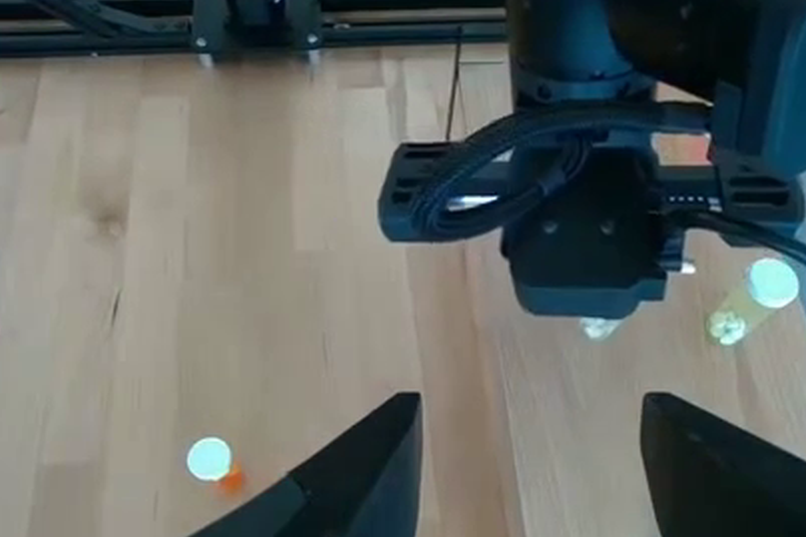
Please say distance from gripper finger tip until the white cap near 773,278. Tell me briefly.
From the end effector fingertips to the white cap near 773,278 it is 275 mm.
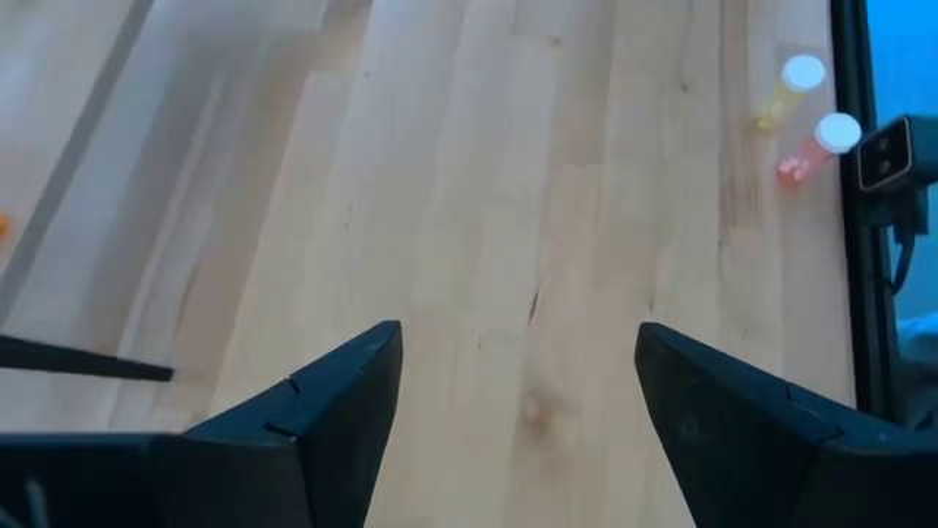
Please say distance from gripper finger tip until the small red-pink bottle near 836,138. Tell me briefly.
From the end effector fingertips to the small red-pink bottle near 836,138 it is 346 mm.
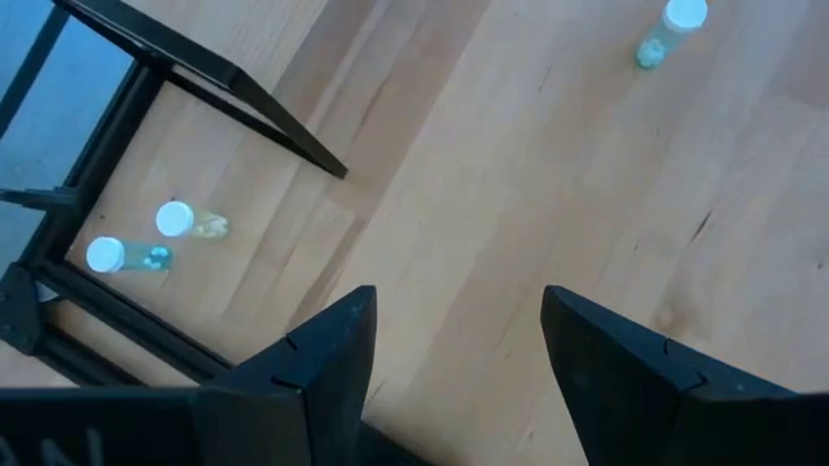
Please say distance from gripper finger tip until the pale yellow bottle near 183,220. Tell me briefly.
From the end effector fingertips to the pale yellow bottle near 183,220 it is 275 mm.
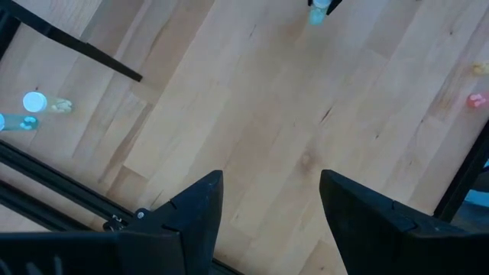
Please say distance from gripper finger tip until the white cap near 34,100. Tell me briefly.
From the end effector fingertips to the white cap near 34,100 it is 360 mm.
